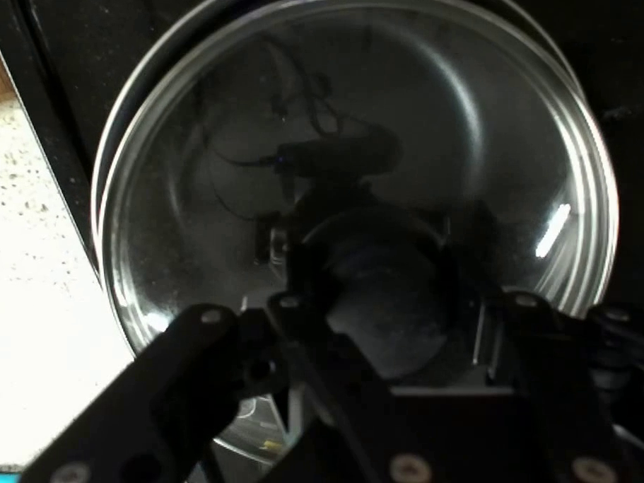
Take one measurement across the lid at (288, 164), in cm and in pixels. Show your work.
Physical size ≈ 18.4 cm
Endpoints: (107, 179), (600, 140)
Apparent size = sqrt((600 - 107)^2 + (179 - 140)^2) = 495 px
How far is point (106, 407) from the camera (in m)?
0.091
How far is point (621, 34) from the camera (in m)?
0.271
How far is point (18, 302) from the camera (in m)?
0.373
